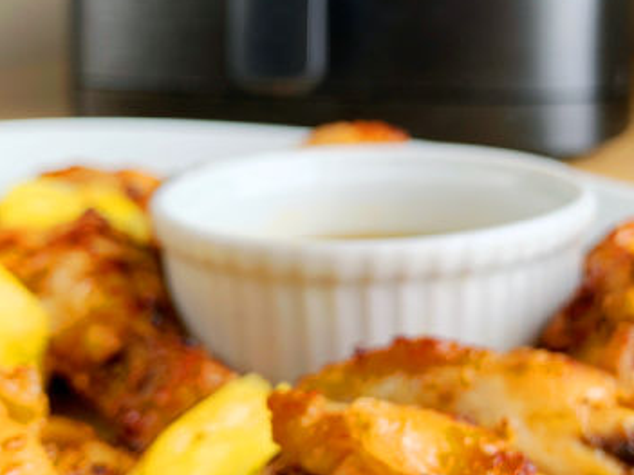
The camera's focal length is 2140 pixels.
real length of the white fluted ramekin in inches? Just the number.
3.0
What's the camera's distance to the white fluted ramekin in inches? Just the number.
14.5
